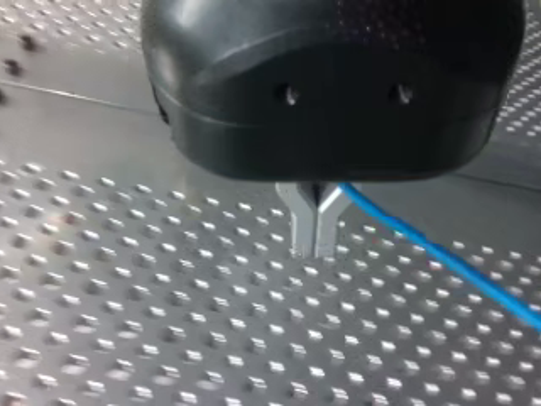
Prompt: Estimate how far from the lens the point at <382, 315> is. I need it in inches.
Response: Approximately 11.2 in

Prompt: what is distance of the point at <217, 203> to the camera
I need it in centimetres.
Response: Approximately 30.8 cm

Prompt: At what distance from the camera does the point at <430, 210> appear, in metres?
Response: Approximately 0.346 m

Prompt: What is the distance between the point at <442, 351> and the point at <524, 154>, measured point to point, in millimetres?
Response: Approximately 217 mm

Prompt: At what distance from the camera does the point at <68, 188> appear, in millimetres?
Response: Approximately 291 mm

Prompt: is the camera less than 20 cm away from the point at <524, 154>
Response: No

